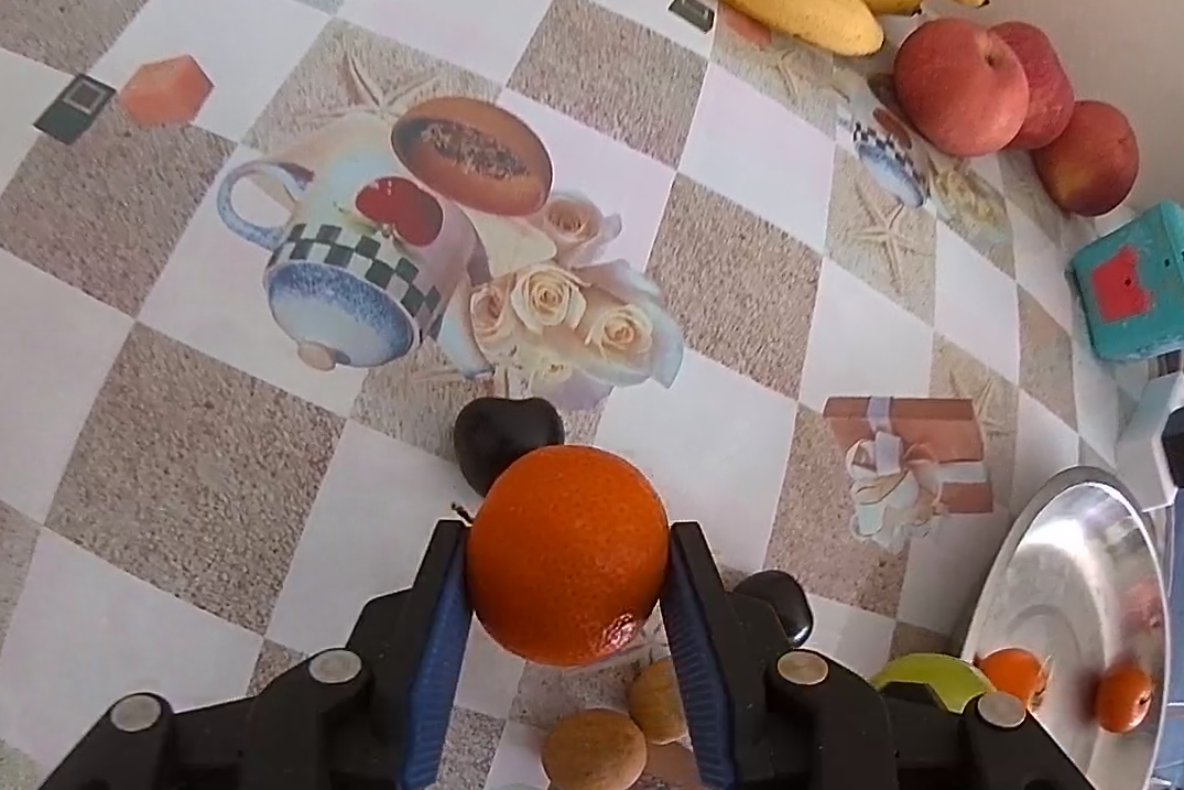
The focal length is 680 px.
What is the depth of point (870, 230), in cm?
25.9
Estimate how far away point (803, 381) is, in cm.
22.5
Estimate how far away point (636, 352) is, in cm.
20.5
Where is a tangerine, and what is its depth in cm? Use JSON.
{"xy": [569, 554], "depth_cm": 10.4}
